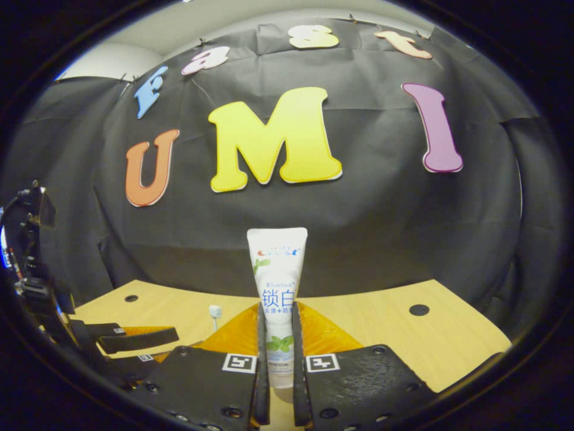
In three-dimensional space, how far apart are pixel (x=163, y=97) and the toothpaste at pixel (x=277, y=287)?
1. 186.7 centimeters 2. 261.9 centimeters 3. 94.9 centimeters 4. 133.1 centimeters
3
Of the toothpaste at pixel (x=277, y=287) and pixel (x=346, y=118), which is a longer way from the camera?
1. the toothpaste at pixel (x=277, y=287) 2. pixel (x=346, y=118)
2
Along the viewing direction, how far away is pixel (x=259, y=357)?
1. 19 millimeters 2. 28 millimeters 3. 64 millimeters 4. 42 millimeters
3
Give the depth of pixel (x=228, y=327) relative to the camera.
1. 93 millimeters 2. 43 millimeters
1
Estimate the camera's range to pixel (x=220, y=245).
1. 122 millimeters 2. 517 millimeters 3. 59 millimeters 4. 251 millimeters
2
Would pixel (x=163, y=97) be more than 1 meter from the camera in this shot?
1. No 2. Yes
1
